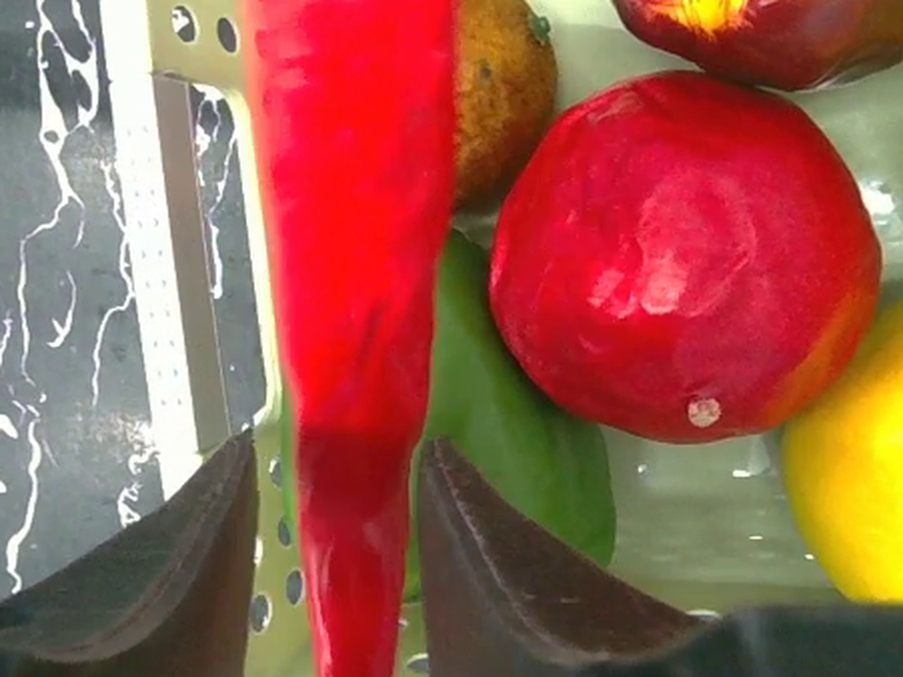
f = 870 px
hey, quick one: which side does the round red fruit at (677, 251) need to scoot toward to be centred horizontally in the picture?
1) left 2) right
1

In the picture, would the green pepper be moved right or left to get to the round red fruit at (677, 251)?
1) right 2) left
1

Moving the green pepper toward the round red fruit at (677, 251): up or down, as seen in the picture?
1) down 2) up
2

